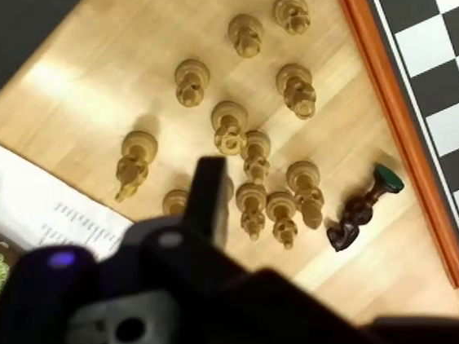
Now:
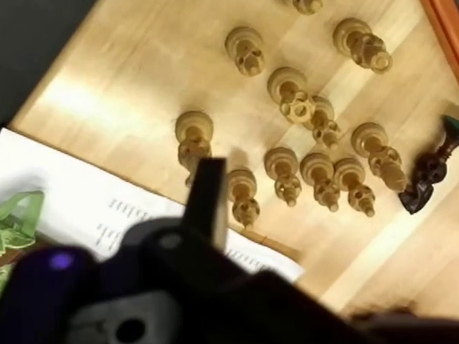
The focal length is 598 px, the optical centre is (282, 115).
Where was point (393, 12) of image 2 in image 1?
[333, 63]
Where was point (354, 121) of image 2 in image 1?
[290, 158]
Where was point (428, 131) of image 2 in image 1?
[360, 176]
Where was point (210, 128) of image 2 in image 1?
[154, 149]
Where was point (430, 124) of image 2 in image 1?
[362, 169]
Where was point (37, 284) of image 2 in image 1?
on the gripper
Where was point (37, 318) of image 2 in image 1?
on the gripper
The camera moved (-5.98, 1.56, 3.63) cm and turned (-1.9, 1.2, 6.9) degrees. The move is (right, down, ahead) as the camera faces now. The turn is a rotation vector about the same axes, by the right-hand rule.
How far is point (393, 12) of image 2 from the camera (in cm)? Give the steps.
Match in image 1: (333, 63)
Lens distortion: small
Without the rotation = (333, 63) rotated by (1.9, -1.2, -6.9) degrees = (313, 38)
Parallax in x = 313 - 393 = -80 px
Pixels from centre = 313 - 282 = 31 px
Depth = (focal length * move right - pixels from centre * move ahead) / parallax = (598 * (-5.98) - 31 * 3.63) / (-80) = (-3576.04 - 112.53) / (-80) = -3688.57 / (-80) = 46.1 cm
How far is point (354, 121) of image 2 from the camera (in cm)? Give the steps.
Match in image 1: (290, 158)
Lens distortion: small
Without the rotation = (290, 158) rotated by (1.9, -1.2, -6.9) degrees = (281, 138)
Parallax in x = 281 - 354 = -73 px
Pixels from centre = 281 - 282 = -1 px
Depth = (focal length * move right - pixels from centre * move ahead) / parallax = (598 * (-5.98) - (-1) * 3.63) / (-73) = (-3576.04 - (-3.63)) / (-73) = -3572.41 / (-73) = 48.9 cm
